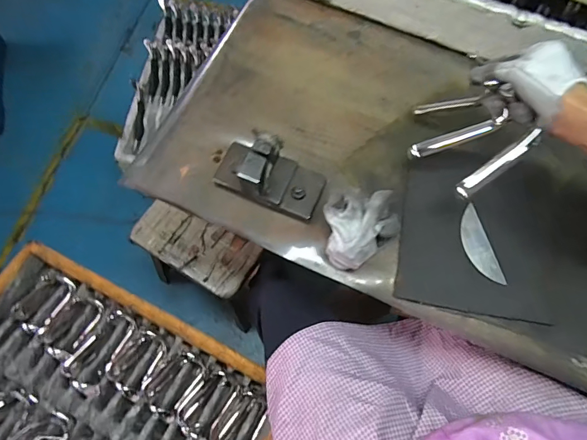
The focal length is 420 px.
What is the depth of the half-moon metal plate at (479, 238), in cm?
49.6
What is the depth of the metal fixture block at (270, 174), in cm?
50.2
